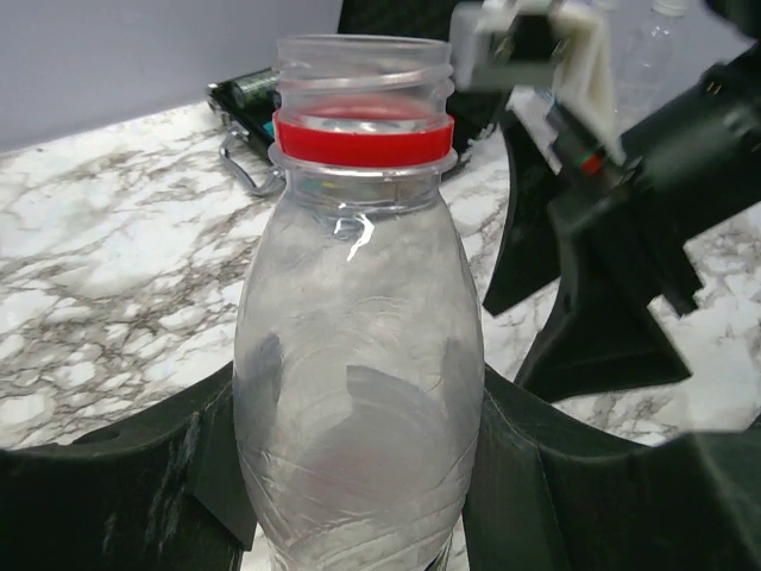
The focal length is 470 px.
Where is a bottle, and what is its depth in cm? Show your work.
Pixel: (643, 71)
Endpoints: (624, 57), (669, 70)
Size in the image = sqrt((669 - 624)**2 + (70 - 57)**2) = 47 px
Physical size ~ 4.9 cm
Depth = focal length * physical size / size in the image = 470 * 4.9 / 47 = 49.0 cm
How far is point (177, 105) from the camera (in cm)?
63.8
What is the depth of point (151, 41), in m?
0.570
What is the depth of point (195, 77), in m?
0.630
